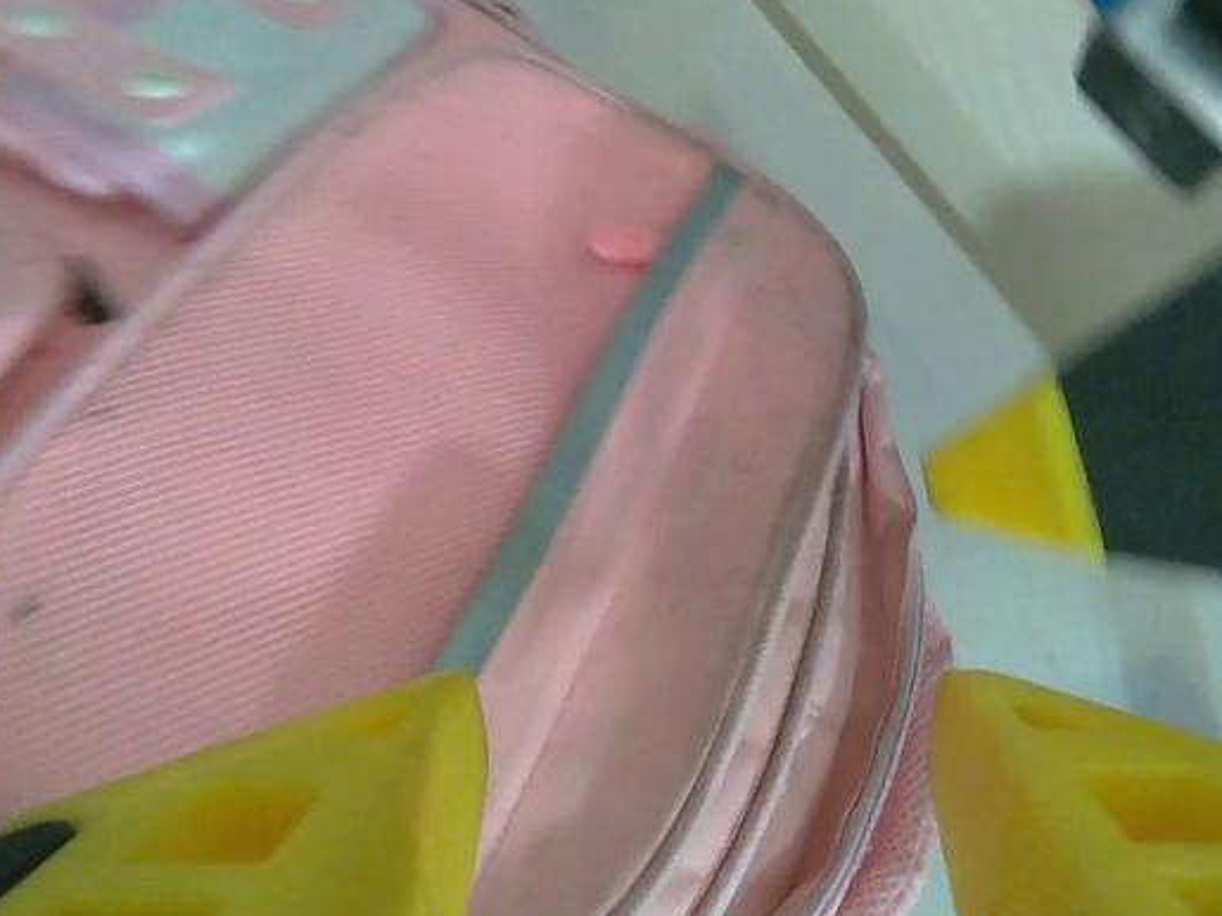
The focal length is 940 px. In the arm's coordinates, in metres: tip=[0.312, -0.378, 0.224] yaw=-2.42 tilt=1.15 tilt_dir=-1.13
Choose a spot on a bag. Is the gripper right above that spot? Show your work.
Bag: pixel (371, 357)
Spot straight below the gripper: (411, 860)
Offset right in the image ≈ -0.026 m
Offset up in the image ≈ 0.100 m
Image right, in the arm's axes = (cos(yaw), sin(yaw)) = (cos(-2.42), sin(-2.42)) = (-0.751, -0.661)
Image up, in the arm's axes = (-sin(yaw), cos(yaw)) = (0.661, -0.751)
Move = offset right · image right + offset up · image up = -0.026 · (-0.751, -0.661) + 0.100 · (0.661, -0.751) = (0.086, -0.058) m
Target = tip + move = (0.312, -0.378) + (0.086, -0.058) = (0.398, -0.436) m
Length of the move = √(0.086² + (-0.058)²) = 0.104 m
Lined up (within 0.02 m)? 0.104 ≥ 0.02, so no
